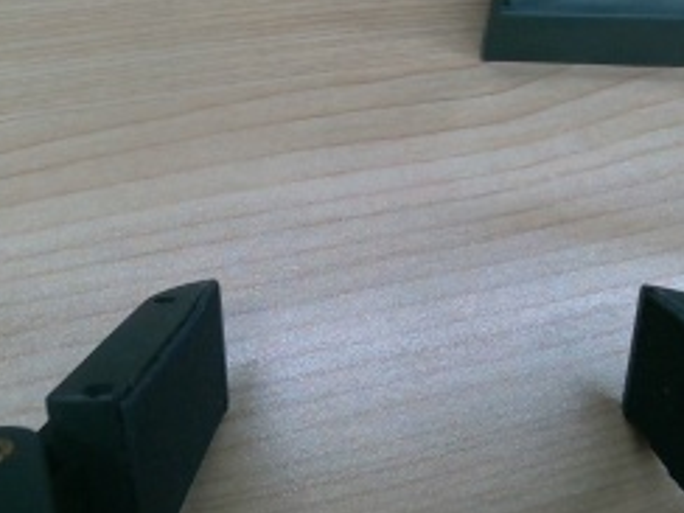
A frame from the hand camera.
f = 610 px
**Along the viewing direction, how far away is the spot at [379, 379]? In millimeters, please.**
About 113mm from the camera.

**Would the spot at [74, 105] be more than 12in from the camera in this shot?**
Nope

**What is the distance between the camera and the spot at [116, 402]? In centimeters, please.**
Maybe 6.2cm.

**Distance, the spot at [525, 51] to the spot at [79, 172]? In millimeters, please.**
Around 110mm, point to point.

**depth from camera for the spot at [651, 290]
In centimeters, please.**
8.9cm from the camera.

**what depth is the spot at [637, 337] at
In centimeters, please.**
9.0cm.

